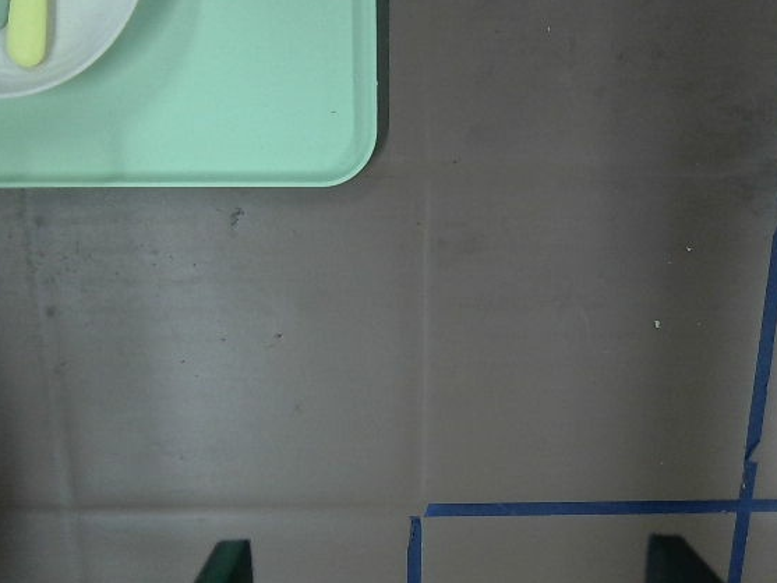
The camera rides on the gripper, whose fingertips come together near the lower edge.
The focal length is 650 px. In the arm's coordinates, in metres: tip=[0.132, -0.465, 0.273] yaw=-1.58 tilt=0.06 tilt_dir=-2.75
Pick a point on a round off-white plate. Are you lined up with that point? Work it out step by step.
Round off-white plate: pixel (89, 13)
Where the gripper would land: (409, 345)
Gap right in the picture ≈ -0.183 m
Gap up in the picture ≈ 0.204 m
Picture right, in the arm's axes = (cos(yaw), sin(yaw)) = (cos(-1.58), sin(-1.58)) = (-0.009, -1.000)
Picture up, in the arm's axes = (-sin(yaw), cos(yaw)) = (1.000, -0.009)
Move = gap right · picture right + gap up · picture up = -0.183 · (-0.009, -1.000) + 0.204 · (1.000, -0.009) = (0.206, 0.181) m
Goal = tip + move = (0.132, -0.465) + (0.206, 0.181) = (0.338, -0.284) m
Length of the move = √(0.206² + 0.181²) = 0.274 m
Lined up (within 0.02 m)? 0.274 ≥ 0.02, so no
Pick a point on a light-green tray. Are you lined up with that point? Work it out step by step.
Light-green tray: pixel (232, 85)
Where the gripper would land: (409, 345)
Gap right in the picture ≈ -0.104 m
Gap up in the picture ≈ 0.163 m
Picture right, in the arm's axes = (cos(yaw), sin(yaw)) = (cos(-1.58), sin(-1.58)) = (-0.009, -1.000)
Picture up, in the arm's axes = (-sin(yaw), cos(yaw)) = (1.000, -0.009)
Move = gap right · picture right + gap up · picture up = -0.104 · (-0.009, -1.000) + 0.163 · (1.000, -0.009) = (0.164, 0.103) m
Goal = tip + move = (0.132, -0.465) + (0.164, 0.103) = (0.296, -0.362) m
Length of the move = √(0.164² + 0.103²) = 0.194 m
Lined up (within 0.02 m)? 0.194 ≥ 0.02, so no
